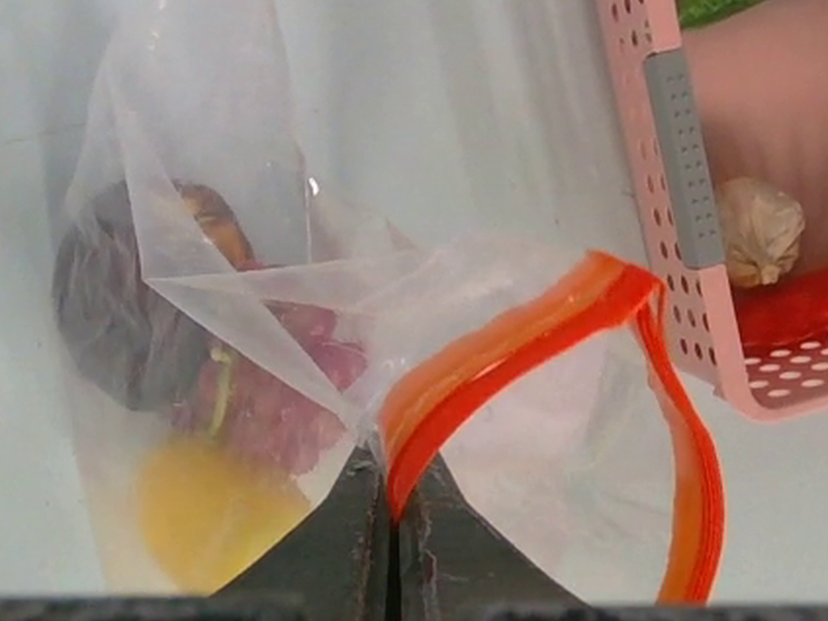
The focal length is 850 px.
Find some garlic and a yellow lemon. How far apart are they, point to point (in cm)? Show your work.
Garlic: pixel (764, 222), depth ≈ 35.5 cm
Yellow lemon: pixel (222, 506), depth ≈ 36.7 cm
Offset across the image ≈ 26.2 cm
Depth offset = 36.7 − 35.5 = 1.2 cm
Straight-line distance = √(offset across the image² + depth offset²) = √(26.2² + 1.2²) = 26.2 cm
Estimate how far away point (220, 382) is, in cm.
36.0
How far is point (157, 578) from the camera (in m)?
0.38
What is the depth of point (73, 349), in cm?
36.3
